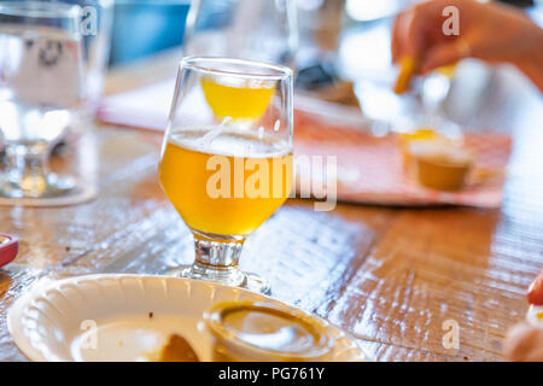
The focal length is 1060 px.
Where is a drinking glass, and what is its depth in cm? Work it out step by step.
Pixel: (227, 158)
Edges: (217, 281), (234, 59)
Size in pixels = sqrt((234 - 217)^2 + (281 - 59)^2) = 223 px
True size ≈ 12.4 cm
Distance from the camera = focal length * true size / size in pixels = 1060 * 12.4 / 223 = 58.9 cm
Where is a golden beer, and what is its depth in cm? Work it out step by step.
Pixel: (226, 179)
Edges: (159, 174), (291, 183)
Size in pixels = sqrt((291 - 159)^2 + (183 - 174)^2) = 132 px
True size ≈ 7.3 cm
Distance from the camera = focal length * true size / size in pixels = 1060 * 7.3 / 132 = 58.6 cm
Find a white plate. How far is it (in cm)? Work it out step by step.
Pixel: (123, 317)
Edges: (7, 317), (351, 339)
Size in pixels = sqrt((351 - 7)^2 + (339 - 317)^2) = 345 px
True size ≈ 16.5 cm
Distance from the camera = focal length * true size / size in pixels = 1060 * 16.5 / 345 = 50.7 cm
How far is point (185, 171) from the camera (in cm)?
57.9
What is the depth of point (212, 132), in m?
0.592
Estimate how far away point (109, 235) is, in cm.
66.0
